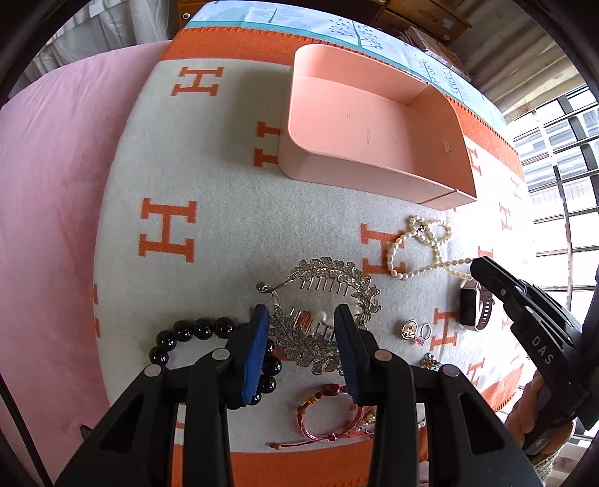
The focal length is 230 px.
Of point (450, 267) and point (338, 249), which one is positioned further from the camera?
point (450, 267)

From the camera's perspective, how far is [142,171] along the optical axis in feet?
0.471

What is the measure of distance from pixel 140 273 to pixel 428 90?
319mm

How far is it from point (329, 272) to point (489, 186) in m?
0.299

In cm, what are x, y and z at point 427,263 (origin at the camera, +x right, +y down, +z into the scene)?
(12.3, 0.9, 19.4)

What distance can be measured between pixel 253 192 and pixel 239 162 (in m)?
0.028

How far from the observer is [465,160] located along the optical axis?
0.165 meters

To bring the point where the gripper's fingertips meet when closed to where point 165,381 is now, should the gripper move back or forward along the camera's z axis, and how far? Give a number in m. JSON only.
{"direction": "back", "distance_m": 0.069}

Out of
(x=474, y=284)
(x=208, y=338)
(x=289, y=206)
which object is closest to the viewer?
(x=208, y=338)

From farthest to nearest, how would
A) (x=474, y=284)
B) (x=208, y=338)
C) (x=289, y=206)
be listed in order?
(x=474, y=284)
(x=289, y=206)
(x=208, y=338)

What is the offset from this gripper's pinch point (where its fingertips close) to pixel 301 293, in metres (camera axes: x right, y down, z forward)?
(0.003, -0.006, 0.034)

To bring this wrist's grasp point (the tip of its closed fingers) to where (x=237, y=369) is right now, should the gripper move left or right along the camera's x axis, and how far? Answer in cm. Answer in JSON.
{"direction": "left", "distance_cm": 2.1}

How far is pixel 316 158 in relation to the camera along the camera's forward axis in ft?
0.440

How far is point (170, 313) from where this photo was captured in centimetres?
14.3

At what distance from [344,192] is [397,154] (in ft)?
0.254

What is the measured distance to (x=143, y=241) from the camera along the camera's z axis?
5.58 inches

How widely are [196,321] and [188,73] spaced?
0.749 feet

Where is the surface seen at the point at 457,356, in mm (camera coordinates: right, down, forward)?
(184, 118, 199)

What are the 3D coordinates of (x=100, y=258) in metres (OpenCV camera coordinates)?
(-0.155, 0.003, 0.131)

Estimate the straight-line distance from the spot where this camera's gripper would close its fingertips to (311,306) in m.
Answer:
0.037

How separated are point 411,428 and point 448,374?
0.030 meters

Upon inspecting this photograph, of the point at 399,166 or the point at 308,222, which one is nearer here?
the point at 308,222

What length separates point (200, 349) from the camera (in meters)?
0.146

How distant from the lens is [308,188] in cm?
17.3

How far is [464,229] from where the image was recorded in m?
0.212

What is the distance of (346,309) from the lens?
0.366 ft

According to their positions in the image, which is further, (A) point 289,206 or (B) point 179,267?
(A) point 289,206
